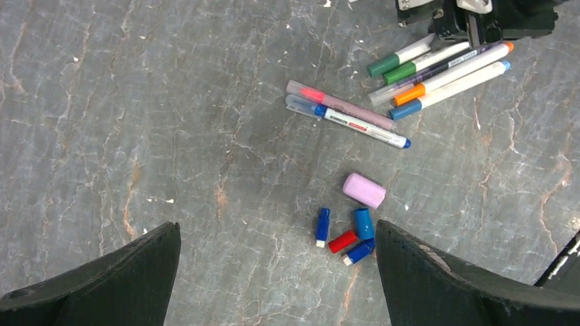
The Euclidean distance from the gripper fingertips to the white pen near <298, 104> is 222 mm.
Given the larger pink cap near <363, 189> and the green cap near <392, 76>, the closer one to the gripper is the larger pink cap.
